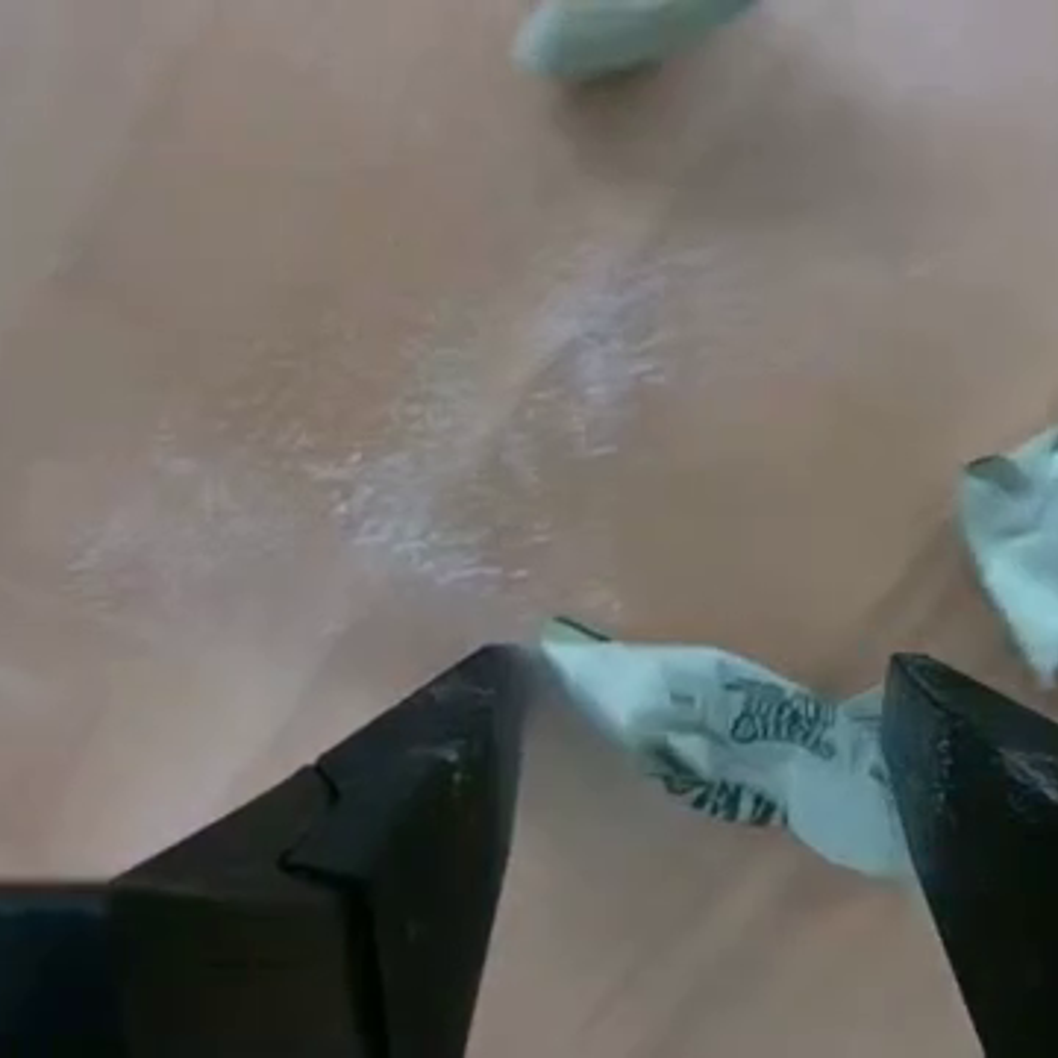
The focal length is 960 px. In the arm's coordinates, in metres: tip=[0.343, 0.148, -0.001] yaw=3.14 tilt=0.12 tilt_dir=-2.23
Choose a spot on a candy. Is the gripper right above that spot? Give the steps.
Candy: at (850, 792)
Where the gripper would land: (718, 704)
Error right in the picture ≈ 0.013 m
Error up in the picture ≈ -0.007 m
Picture right, in the arm's axes = (cos(yaw), sin(yaw)) = (cos(3.14), sin(3.14)) = (-1.000, 0.002)
Picture up, in the arm's axes = (-sin(yaw), cos(yaw)) = (-0.002, -1.000)
Move = error right × picture right + error up × picture up = 0.013 × (-1.000, 0.002) + (-0.007) × (-0.002, -1.000) = (-0.013, 0.007) m
New position = tip + move = (0.343, 0.148) + (-0.013, 0.007) = (0.330, 0.155) m
Length of the move = √((-0.013)² + 0.007²) = 0.015 m
Lined up (within 0.02 m)? 0.015 < 0.02, so yes
